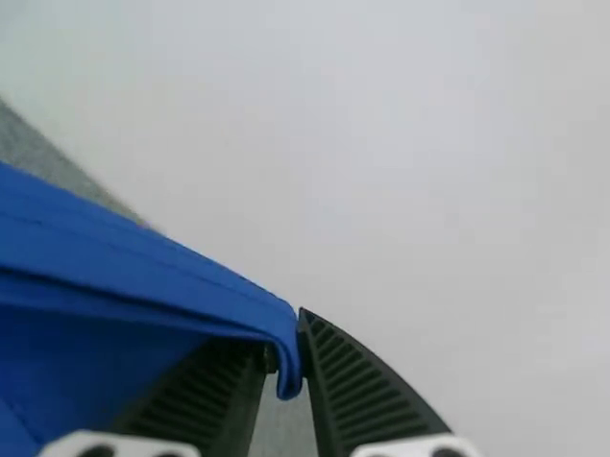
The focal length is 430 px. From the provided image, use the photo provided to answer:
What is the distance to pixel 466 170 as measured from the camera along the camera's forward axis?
1.248 feet

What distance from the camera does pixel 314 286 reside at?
47.5cm

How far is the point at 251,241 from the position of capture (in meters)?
0.446

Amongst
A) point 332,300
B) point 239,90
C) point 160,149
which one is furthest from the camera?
point 332,300

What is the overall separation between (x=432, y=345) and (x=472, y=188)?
0.184m

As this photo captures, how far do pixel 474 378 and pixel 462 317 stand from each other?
82 mm

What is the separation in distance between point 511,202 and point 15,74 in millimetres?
425

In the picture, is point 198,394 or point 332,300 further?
point 332,300

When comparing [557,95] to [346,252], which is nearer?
[557,95]

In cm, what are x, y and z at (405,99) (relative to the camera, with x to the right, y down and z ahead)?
(8.1, -10.4, 34.7)

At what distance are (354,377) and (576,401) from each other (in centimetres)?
47.4

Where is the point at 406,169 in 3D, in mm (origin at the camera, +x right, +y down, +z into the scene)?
(91, -53, 384)

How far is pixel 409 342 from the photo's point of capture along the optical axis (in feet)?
1.561

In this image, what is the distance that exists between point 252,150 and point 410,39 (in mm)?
154

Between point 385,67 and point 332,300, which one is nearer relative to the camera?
point 385,67

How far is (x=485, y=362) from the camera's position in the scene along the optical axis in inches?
18.39

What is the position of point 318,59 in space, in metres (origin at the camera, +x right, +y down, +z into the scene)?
(0.010, -0.128, 0.328)

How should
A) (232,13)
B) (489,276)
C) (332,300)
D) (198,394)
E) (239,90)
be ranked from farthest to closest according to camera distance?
(332,300), (489,276), (239,90), (232,13), (198,394)

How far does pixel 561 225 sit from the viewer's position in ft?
1.261

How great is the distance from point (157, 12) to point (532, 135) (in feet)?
1.002

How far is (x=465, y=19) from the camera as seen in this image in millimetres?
314

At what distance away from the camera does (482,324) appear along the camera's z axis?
1.470ft

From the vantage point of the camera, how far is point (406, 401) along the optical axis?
0.087m
